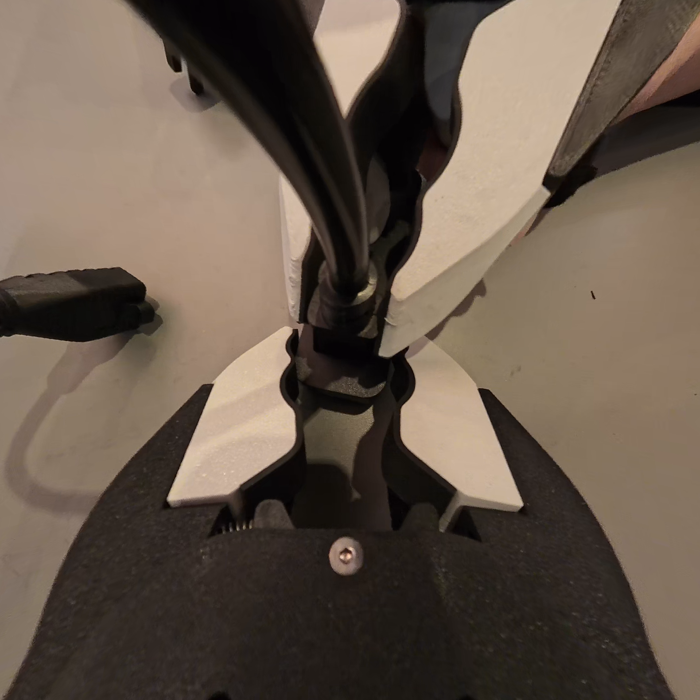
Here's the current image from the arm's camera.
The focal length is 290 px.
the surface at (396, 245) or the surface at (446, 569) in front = the surface at (446, 569)
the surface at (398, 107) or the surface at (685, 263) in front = the surface at (398, 107)
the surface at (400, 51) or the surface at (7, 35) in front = the surface at (400, 51)
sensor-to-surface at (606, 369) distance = 14.3 cm
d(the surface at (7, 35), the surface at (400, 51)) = 32.5 cm
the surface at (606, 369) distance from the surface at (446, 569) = 14.7 cm
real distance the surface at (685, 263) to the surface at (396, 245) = 15.8 cm
